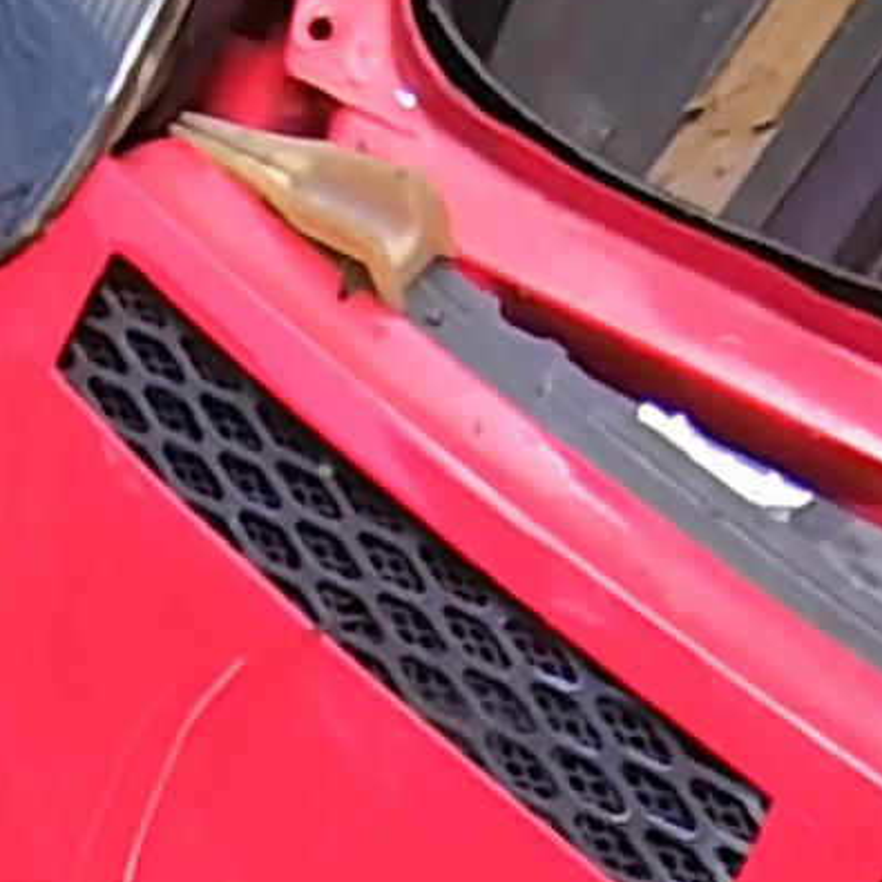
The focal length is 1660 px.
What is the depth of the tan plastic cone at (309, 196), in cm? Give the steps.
Edges: (184, 115), (408, 294)
True span ≈ 7.9 cm
Apparent span = √((408 - 184)² + (294 - 115)²) = 287 px
Distance = focal length · true span / apparent span = 1660 · 7.9 / 287 = 45.7 cm
